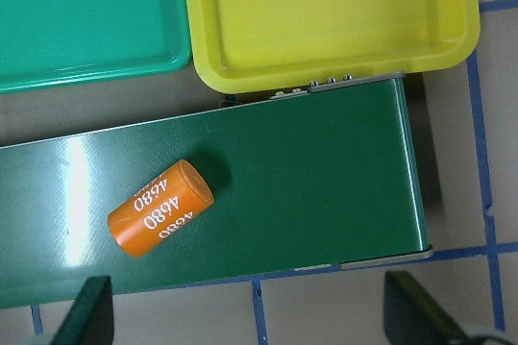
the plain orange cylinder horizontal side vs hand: left
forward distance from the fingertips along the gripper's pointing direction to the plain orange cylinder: 20.2 cm
